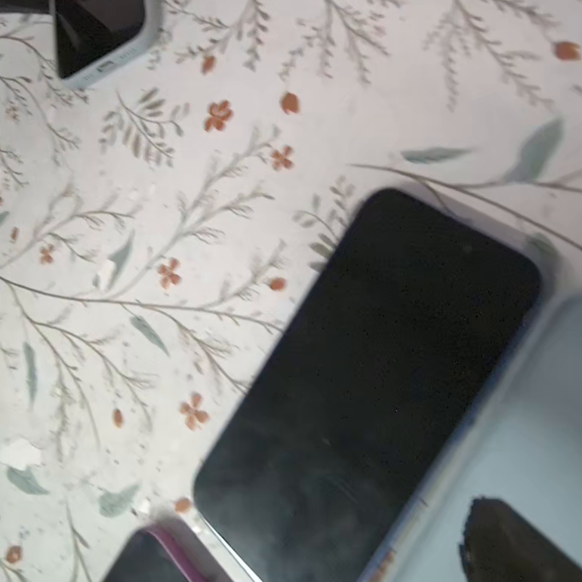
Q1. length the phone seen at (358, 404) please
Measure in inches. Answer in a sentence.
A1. The longest visible dimension of the phone seen at (358, 404) is 5.8 in.

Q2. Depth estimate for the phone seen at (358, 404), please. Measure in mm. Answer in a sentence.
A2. Relative to the camera, the phone seen at (358, 404) sits at a depth of 188 mm.

